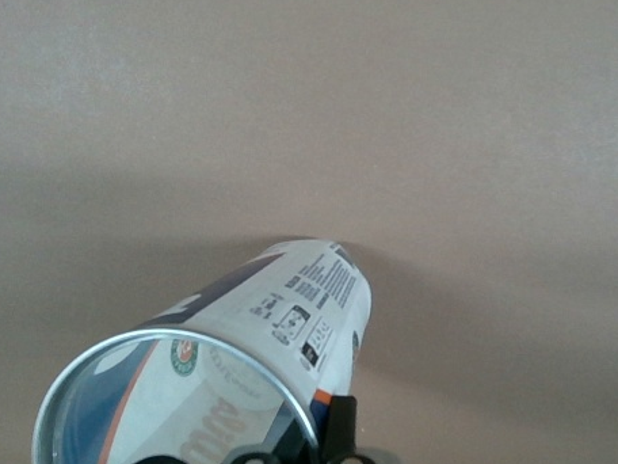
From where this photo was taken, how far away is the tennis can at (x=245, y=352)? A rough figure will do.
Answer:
13 centimetres.
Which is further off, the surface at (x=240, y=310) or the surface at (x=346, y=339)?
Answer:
The surface at (x=346, y=339).
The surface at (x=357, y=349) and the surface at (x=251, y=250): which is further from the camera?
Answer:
The surface at (x=251, y=250).
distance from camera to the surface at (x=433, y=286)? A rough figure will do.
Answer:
33 centimetres.
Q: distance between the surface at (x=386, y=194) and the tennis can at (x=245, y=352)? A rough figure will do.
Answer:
21 centimetres.
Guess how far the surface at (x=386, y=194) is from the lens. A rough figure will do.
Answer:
32 centimetres.
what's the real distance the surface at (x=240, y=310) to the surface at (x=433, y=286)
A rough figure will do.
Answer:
20 centimetres.
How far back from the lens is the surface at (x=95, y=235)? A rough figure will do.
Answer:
35 centimetres.
